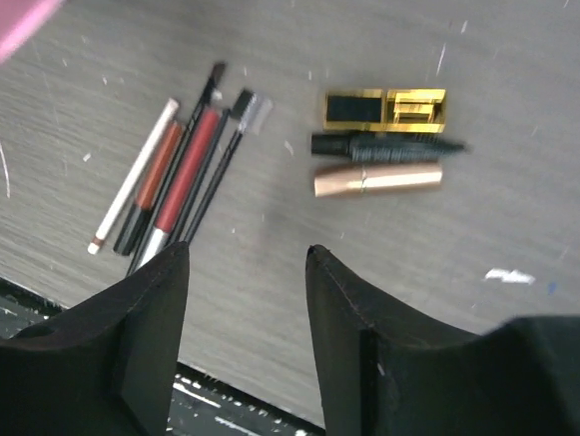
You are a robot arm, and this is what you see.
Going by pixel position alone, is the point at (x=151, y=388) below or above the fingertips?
Below.
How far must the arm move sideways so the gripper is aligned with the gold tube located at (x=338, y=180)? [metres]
Right 0.058 m.
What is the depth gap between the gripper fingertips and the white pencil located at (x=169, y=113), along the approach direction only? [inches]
About 6.4 in.
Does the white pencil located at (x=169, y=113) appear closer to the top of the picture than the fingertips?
Yes.
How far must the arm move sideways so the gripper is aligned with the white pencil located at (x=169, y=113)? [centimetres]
Left 5.6 cm.
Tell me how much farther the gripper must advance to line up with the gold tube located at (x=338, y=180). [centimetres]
About 10.6 cm.
